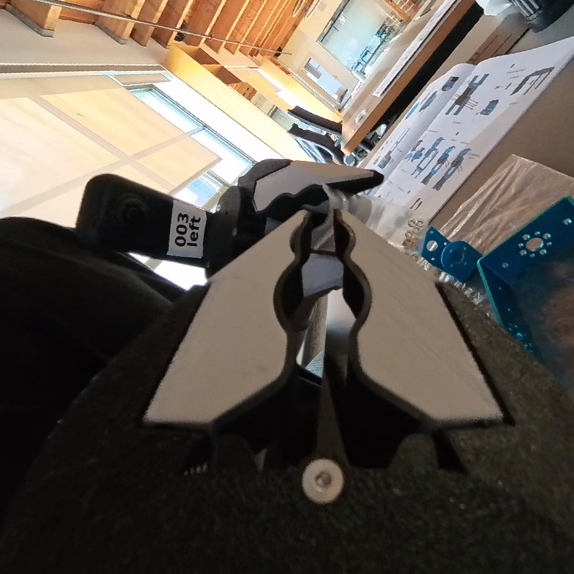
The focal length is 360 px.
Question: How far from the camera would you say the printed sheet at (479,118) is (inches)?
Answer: 13.8

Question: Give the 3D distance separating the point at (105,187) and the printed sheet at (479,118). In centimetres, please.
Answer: 36.1

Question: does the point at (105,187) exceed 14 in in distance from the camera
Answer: nope

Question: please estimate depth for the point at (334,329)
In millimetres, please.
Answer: 391

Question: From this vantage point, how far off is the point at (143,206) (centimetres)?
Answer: 24.0

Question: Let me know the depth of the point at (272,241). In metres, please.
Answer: 0.113

